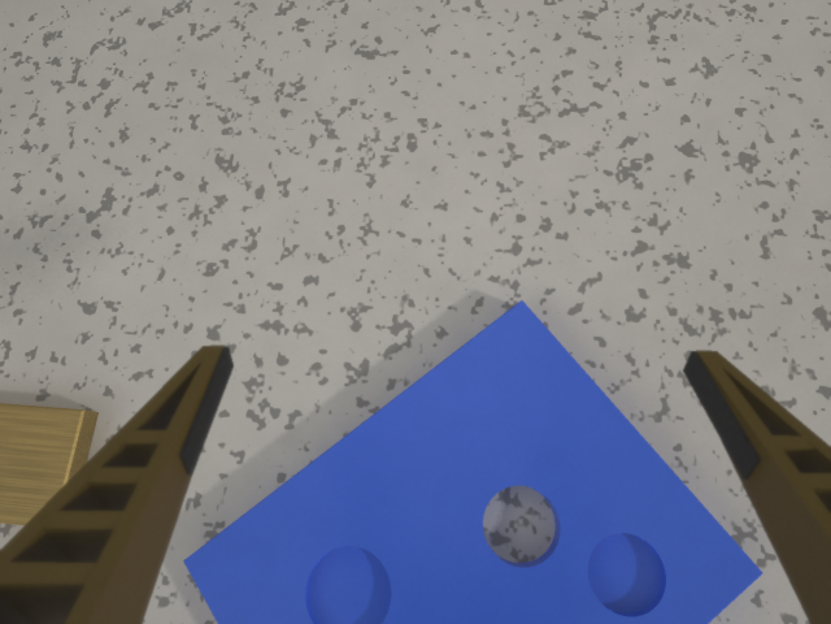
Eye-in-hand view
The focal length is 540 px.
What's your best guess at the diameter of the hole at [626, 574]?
2.6 cm.
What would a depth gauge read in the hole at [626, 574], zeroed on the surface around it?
0.4 cm.
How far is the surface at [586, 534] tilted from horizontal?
0°.
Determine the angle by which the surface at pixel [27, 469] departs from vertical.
90°.
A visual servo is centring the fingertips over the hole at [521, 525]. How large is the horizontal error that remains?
4.6 cm.
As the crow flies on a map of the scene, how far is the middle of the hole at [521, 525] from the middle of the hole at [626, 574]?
3.8 cm.
